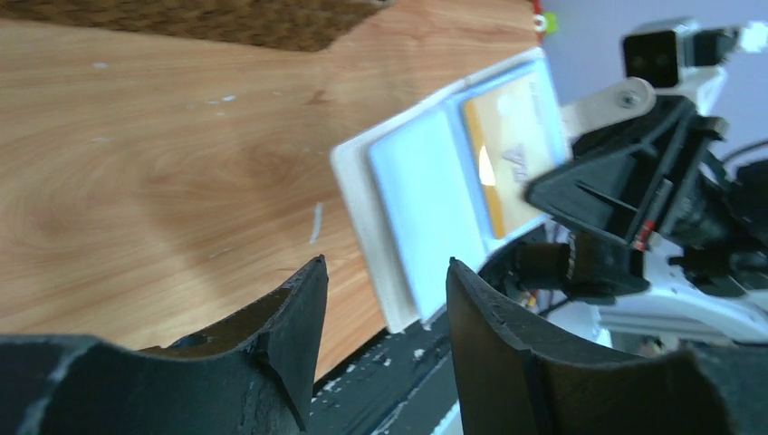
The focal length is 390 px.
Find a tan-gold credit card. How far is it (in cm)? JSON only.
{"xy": [503, 113], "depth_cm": 21.2}
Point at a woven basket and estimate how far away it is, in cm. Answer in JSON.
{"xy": [286, 24], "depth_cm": 25.3}
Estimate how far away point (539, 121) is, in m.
0.225
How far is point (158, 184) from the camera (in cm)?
22.5
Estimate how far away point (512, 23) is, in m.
0.586
